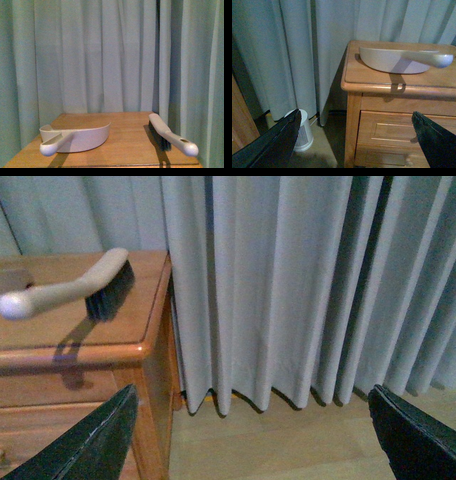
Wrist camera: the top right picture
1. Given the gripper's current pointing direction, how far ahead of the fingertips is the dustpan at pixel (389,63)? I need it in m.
Around 0.243 m forward.
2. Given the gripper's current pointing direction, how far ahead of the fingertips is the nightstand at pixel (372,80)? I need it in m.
Around 0.215 m forward.
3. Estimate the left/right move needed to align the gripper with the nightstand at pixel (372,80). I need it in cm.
Maybe 5.8 cm right.
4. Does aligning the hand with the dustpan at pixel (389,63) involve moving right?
yes
